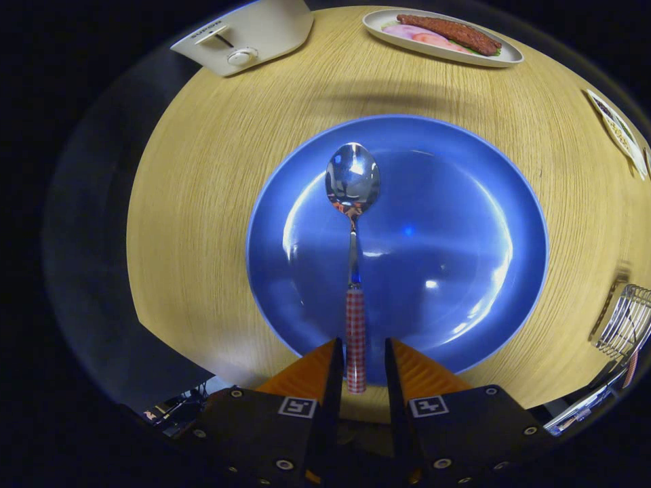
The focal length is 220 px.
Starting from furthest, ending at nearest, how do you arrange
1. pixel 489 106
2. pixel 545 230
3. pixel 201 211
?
pixel 201 211, pixel 489 106, pixel 545 230

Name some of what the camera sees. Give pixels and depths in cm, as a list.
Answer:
- blue plate (467, 224): 13.0 cm

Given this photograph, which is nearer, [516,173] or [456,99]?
[516,173]

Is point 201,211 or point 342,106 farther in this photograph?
point 201,211

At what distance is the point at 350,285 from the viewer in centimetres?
13.6

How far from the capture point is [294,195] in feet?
0.51

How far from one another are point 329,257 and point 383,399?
0.18m

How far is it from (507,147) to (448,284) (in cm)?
14.3

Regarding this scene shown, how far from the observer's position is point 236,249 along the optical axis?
192 millimetres

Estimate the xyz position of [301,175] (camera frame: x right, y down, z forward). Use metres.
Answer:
(-0.018, -0.053, 0.146)

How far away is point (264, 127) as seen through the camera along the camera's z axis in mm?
179

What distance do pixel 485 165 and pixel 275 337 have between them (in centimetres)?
23.7

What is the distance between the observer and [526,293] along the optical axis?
10.2cm

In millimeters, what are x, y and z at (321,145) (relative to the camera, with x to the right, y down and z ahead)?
(-5, -73, 132)

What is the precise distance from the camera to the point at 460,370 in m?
0.11

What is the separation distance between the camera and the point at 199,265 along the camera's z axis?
0.685 ft

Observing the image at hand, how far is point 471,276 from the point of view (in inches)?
5.17

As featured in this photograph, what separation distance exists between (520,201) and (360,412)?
284 mm
